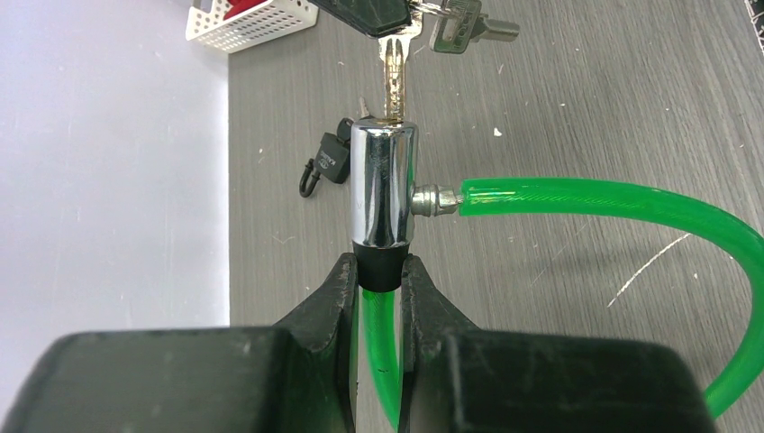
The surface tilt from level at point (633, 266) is 0 deg.
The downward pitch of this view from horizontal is 49 deg.
